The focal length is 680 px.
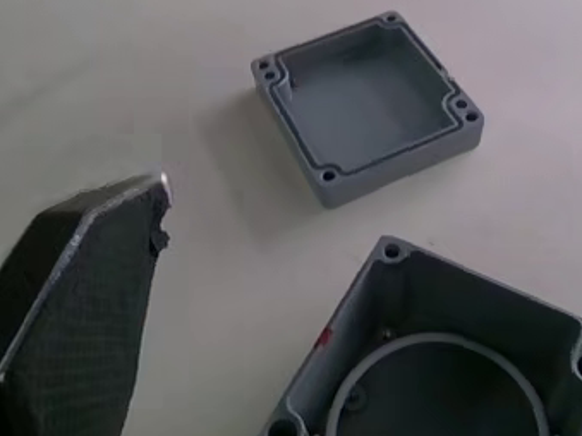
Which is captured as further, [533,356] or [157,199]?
[533,356]

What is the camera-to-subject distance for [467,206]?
0.800 ft

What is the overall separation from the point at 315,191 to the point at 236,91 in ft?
0.226

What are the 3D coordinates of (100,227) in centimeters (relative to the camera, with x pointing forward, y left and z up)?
(8.2, 2.2, -0.1)

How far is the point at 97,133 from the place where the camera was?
28.8 cm

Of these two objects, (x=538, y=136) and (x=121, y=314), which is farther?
(x=538, y=136)

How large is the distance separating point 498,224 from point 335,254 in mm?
60

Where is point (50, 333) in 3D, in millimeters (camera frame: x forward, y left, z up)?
(70, 24, -11)

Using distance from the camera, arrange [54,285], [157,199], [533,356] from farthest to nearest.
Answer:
1. [533,356]
2. [157,199]
3. [54,285]

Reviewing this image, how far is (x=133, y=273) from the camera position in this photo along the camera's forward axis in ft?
0.307

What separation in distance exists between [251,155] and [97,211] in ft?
0.628

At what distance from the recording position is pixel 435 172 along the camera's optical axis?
25.5 cm

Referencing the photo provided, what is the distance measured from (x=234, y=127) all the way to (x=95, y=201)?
19.7 cm

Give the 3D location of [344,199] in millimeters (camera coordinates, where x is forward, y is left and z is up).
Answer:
(250, -20, 7)

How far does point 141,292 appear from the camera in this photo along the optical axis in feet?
0.322

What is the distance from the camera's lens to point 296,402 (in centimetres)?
16.2

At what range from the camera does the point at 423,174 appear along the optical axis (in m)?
0.256

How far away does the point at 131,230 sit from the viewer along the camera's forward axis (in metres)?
0.093

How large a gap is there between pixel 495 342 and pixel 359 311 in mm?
37

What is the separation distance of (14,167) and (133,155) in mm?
49

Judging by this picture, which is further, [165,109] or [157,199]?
[165,109]

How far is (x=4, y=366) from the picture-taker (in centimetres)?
6.4

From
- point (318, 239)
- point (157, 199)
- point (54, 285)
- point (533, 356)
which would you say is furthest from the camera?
point (318, 239)
